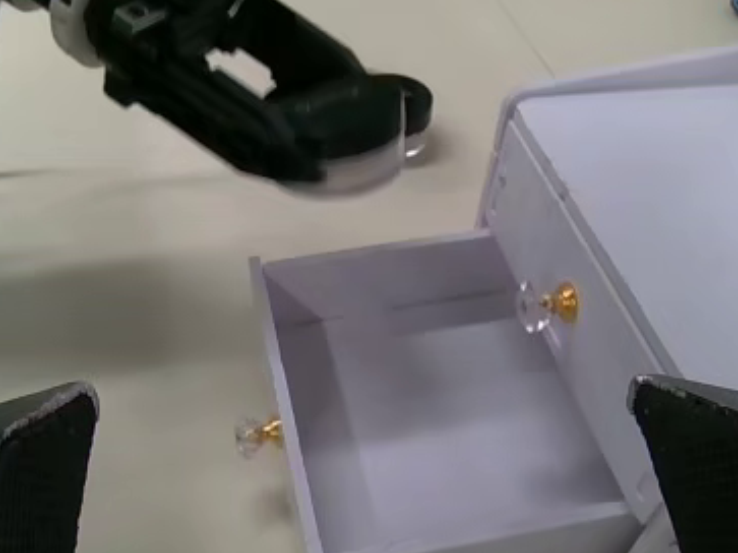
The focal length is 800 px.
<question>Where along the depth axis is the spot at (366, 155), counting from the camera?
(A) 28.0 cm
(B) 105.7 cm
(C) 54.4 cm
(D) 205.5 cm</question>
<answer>(A) 28.0 cm</answer>
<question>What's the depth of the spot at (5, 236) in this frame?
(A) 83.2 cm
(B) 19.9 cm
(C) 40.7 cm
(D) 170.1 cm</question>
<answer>(C) 40.7 cm</answer>
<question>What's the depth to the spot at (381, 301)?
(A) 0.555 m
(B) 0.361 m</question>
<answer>(B) 0.361 m</answer>
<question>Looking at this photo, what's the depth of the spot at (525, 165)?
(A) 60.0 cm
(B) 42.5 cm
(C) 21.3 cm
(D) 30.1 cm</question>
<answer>(D) 30.1 cm</answer>
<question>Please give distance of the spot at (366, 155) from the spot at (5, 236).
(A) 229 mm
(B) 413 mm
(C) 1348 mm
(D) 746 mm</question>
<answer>(A) 229 mm</answer>
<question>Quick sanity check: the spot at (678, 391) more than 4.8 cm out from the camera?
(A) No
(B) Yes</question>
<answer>(B) Yes</answer>
